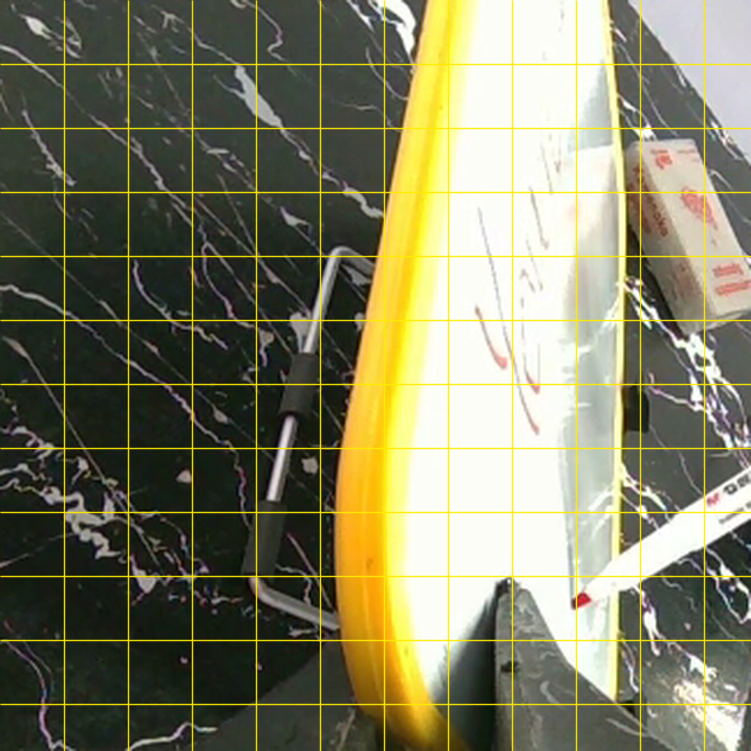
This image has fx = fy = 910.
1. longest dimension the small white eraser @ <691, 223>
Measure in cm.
11.7
